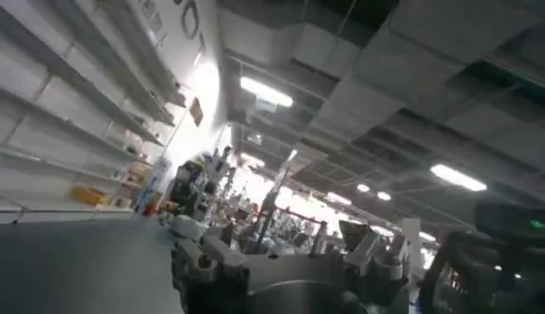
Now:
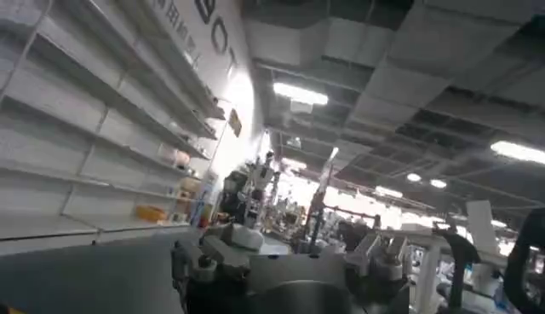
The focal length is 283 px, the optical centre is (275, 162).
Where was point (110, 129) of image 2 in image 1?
[50, 99]
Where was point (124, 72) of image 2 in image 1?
[75, 40]
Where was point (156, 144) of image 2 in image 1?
[105, 123]
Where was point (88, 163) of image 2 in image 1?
[18, 133]
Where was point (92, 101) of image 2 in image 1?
[32, 66]
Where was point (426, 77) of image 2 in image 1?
[384, 96]
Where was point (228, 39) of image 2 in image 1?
[199, 24]
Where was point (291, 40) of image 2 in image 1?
[264, 38]
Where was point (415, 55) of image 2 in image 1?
[378, 74]
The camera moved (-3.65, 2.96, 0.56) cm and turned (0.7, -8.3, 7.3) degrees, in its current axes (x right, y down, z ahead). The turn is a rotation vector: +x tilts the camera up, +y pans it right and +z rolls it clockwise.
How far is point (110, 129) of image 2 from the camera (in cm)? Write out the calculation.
Same point in image 1: (50, 99)
Lens distortion: small
Corrected for the turn = (50, 99) rotated by (-0.7, 8.3, -7.3) degrees = (106, 132)
Disparity in x = 106 - 110 = -4 px, too small to triangulate
Depth by eye ≈ 240.7 cm
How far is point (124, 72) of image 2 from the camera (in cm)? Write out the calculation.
Same point in image 1: (75, 40)
Lens distortion: small
Corrected for the turn = (75, 40) rotated by (-0.7, 8.3, -7.3) degrees = (120, 76)
Disparity in x = 120 - 124 = -4 px, too small to triangulate
Depth by eye ≈ 231.5 cm
